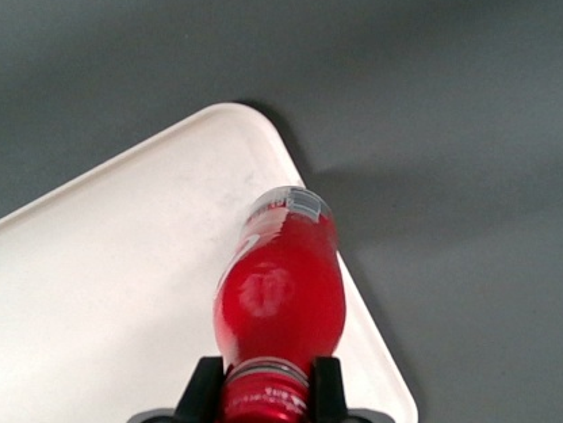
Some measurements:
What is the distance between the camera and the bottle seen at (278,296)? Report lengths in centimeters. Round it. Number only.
17

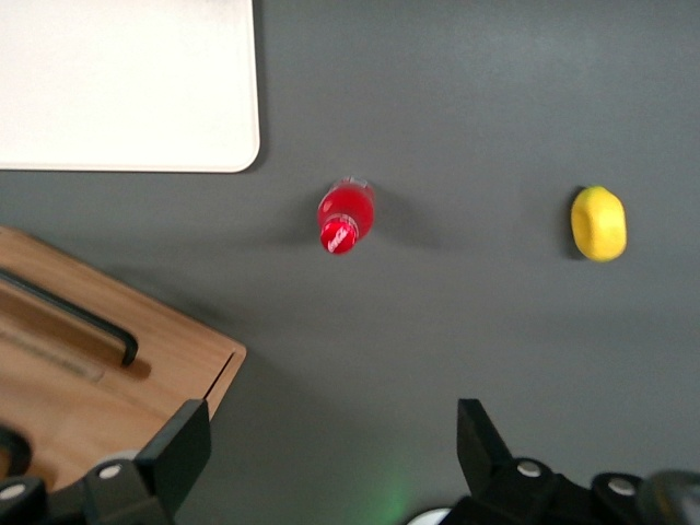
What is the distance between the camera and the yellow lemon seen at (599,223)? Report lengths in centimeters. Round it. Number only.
44

